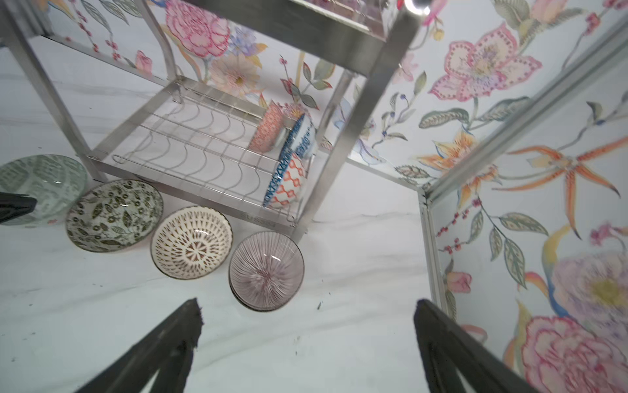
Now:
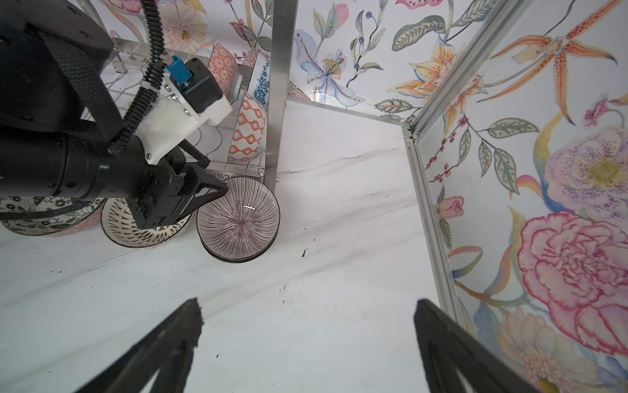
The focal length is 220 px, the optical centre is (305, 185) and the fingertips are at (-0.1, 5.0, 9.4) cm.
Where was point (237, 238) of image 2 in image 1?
[260, 290]
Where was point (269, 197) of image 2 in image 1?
[296, 257]
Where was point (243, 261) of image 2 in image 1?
[262, 311]
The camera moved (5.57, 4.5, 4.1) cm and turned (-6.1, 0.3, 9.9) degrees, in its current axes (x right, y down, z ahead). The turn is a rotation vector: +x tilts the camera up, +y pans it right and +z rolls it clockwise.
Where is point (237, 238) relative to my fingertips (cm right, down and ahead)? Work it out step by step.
Match in image 1: (260, 290)
Lens distortion: small
Corrected for the turn = (260, 290) rotated by (6.1, -0.3, -9.9) degrees = (277, 269)
Shift in x = 277 - 237 = 40 px
Pixels from centre = 277 - 305 = -28 px
Depth = (focal length * move right - pixels from centre * move ahead) / shift = (220 * 5.57 - (-28) * 4.1) / 40 = (1225.4 - (-114.8)) / 40 = 1340.2 / 40 = 33.5 cm
Right of the camera ~ -10.5 cm
Down from the camera ~ 7.6 cm
Offset = (right, down, depth) - fingertips = (-10.5, 7.6, 33.5) - (-0.1, 5.0, 9.4) = (-10.4, 2.6, 24.1) cm
If I closed now, would that point be between the fingertips? no
